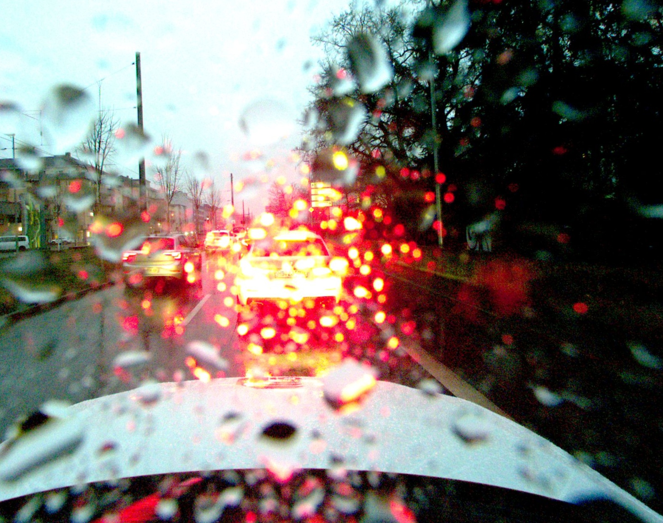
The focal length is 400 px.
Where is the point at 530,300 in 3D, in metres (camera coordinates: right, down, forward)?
(3.40, 0.64, 7.87)

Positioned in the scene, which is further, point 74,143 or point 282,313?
point 74,143

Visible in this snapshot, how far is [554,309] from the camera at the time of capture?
23.6ft

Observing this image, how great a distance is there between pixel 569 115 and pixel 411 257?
6361mm

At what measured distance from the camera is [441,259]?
11330 mm

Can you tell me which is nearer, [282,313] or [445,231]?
[282,313]

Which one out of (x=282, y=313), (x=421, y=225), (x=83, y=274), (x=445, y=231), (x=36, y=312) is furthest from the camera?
(x=421, y=225)

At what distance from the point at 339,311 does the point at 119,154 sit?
11065mm

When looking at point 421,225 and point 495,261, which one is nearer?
point 495,261

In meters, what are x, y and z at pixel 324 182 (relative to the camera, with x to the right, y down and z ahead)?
(-0.80, -7.00, 35.76)

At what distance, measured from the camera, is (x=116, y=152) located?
43.3 feet

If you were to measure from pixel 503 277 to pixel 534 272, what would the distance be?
3.00ft

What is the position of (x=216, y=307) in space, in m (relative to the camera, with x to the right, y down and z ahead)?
(-1.82, 0.71, 6.14)

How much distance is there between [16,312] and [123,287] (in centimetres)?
290

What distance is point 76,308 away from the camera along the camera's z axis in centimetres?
716

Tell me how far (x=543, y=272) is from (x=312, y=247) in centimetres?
390

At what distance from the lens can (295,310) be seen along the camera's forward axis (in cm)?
644

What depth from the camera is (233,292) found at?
6399mm

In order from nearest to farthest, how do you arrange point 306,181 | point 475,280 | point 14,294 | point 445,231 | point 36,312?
point 36,312 → point 14,294 → point 475,280 → point 445,231 → point 306,181

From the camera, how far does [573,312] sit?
685 centimetres

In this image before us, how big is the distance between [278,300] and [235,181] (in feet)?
183

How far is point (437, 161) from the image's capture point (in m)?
12.8

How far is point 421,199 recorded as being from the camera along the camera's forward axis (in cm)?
1683
